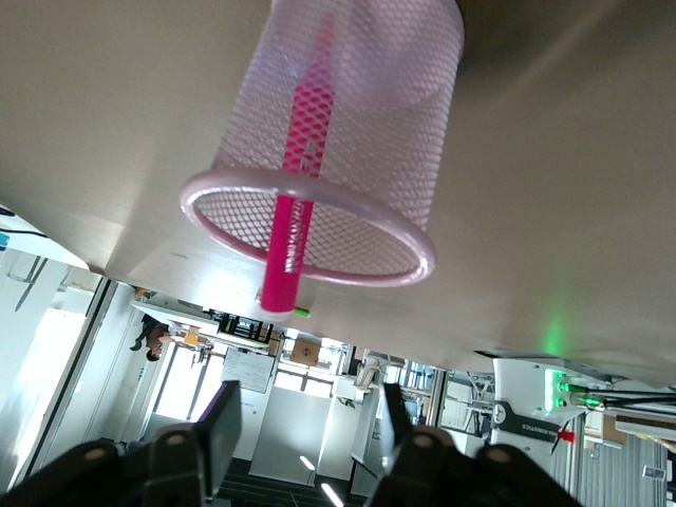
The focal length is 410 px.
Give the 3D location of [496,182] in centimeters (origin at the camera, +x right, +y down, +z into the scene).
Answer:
(9.6, -4.5, 25.0)

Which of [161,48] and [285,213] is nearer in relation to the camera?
[285,213]

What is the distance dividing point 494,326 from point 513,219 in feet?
1.253

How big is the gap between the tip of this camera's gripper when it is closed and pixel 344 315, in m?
0.703

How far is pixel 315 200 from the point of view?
0.371 ft

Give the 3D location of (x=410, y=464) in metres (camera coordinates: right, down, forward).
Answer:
(0.018, 0.053, 0.103)

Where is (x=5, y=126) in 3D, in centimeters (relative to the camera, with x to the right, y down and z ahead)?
(-29.0, -11.2, 35.1)

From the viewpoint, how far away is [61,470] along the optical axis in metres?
0.100

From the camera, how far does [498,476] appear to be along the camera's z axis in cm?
9.8

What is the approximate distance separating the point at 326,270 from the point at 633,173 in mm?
167

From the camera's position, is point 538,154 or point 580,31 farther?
point 538,154

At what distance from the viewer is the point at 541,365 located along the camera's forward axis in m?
0.812

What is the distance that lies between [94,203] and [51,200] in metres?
0.087

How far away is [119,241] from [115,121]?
474 mm

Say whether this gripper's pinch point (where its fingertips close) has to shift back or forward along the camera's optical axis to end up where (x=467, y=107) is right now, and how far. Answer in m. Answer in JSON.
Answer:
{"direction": "forward", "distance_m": 0.031}

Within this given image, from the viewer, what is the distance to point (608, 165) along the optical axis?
0.209 metres

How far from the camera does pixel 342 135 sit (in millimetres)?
122

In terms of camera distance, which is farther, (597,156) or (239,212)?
(597,156)

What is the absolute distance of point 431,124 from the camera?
0.139 m

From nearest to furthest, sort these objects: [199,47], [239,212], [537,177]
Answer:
[239,212], [199,47], [537,177]

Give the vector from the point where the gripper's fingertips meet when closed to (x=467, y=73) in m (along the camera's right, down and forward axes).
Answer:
(0.065, -0.138, 0.012)

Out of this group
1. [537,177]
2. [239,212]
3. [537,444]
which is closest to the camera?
[239,212]

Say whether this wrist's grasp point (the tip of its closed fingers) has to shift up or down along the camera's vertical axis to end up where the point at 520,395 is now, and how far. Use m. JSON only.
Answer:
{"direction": "down", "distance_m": 0.229}

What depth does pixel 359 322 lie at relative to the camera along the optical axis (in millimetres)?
911

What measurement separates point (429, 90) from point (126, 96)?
21.2 centimetres

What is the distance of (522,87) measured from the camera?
175mm

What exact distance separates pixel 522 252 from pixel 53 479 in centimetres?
33.3
